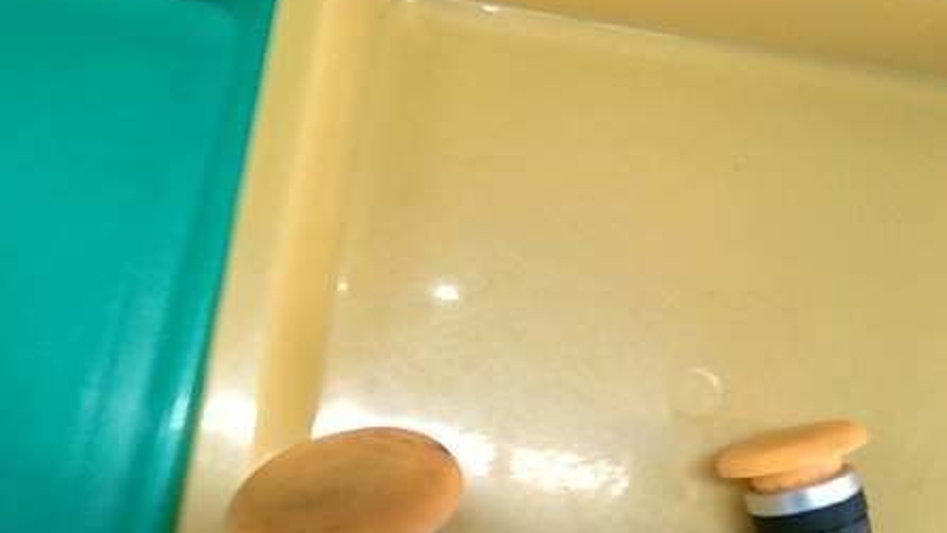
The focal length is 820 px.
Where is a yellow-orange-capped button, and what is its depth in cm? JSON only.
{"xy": [795, 457], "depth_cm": 21.3}
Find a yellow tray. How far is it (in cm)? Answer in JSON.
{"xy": [631, 183], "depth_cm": 25.1}
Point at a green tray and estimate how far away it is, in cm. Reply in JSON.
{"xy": [22, 32], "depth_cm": 24.0}
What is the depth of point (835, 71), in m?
0.264
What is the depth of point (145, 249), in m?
0.233
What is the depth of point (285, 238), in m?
0.208
